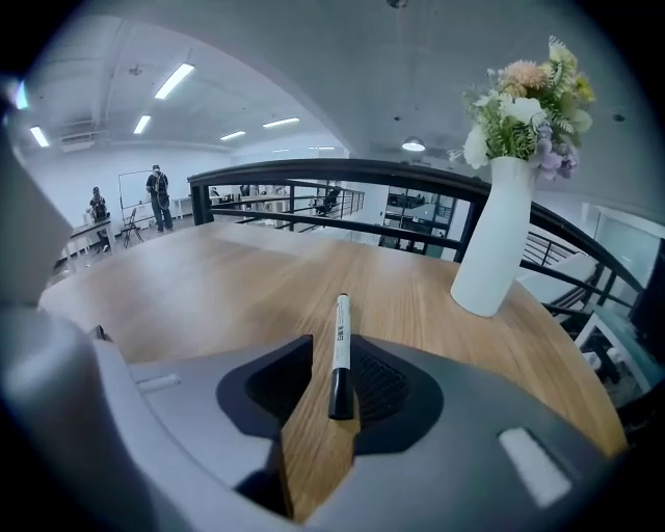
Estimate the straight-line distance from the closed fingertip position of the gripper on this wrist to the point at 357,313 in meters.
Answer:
0.103

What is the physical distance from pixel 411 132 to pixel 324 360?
17.251ft

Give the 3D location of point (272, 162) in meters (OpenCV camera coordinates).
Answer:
(-0.254, -0.406, 0.575)

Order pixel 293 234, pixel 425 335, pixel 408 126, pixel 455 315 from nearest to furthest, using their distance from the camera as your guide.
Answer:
pixel 425 335, pixel 455 315, pixel 293 234, pixel 408 126

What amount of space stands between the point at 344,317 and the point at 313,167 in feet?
1.791

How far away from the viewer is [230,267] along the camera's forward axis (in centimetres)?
27.7

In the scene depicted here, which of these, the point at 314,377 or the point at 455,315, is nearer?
the point at 314,377

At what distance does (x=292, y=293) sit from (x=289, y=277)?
4.7 cm

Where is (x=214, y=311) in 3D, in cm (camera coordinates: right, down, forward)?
(-15.7, 6.9, 17.3)

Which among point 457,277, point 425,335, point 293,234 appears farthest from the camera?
point 293,234

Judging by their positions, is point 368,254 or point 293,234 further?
point 293,234

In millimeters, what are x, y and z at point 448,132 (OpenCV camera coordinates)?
(2888, -3184, 2743)

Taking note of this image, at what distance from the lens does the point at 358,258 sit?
36.8 cm

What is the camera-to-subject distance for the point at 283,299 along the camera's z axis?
0.212 meters

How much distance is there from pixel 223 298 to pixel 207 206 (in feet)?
3.337

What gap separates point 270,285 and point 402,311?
0.674ft

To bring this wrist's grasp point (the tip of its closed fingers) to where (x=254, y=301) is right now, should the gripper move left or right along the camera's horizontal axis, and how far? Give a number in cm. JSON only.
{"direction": "left", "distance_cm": 10.3}

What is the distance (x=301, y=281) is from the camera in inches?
10.26

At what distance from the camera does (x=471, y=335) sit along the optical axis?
0.159m

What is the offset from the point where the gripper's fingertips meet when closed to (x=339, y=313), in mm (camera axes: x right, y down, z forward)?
(14, 13, 78)

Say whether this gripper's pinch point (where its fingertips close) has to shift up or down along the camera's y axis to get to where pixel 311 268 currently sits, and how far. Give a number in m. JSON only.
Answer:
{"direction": "up", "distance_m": 0.035}

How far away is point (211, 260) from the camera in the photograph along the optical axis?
29.9 cm

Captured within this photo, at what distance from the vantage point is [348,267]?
320mm

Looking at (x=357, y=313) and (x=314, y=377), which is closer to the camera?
(x=314, y=377)

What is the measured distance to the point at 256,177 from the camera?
2.068 feet

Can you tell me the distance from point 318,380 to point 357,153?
5.251 meters

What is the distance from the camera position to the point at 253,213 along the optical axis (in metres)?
0.732
